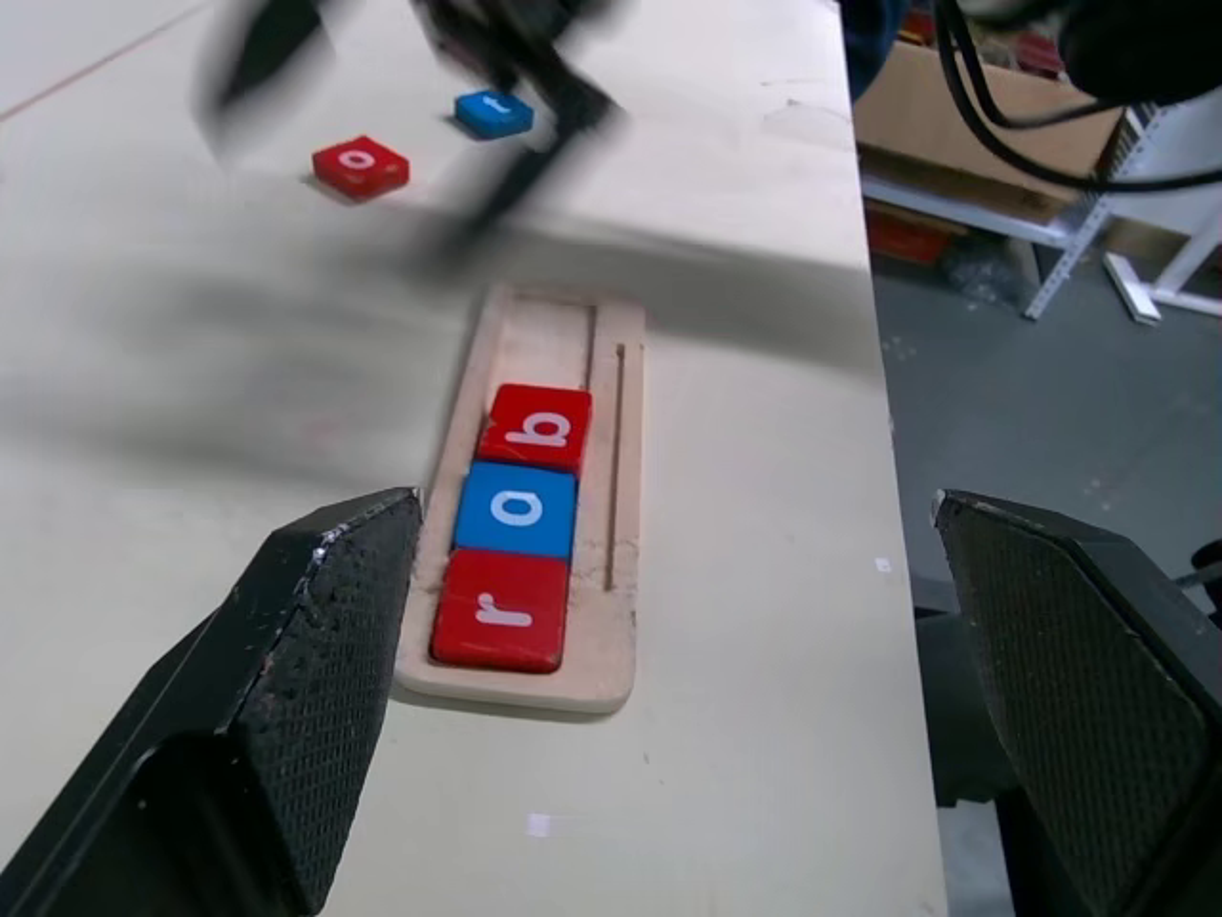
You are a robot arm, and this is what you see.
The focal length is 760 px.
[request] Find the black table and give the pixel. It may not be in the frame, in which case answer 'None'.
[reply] None
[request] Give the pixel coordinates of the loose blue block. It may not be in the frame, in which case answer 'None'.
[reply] (x=493, y=115)
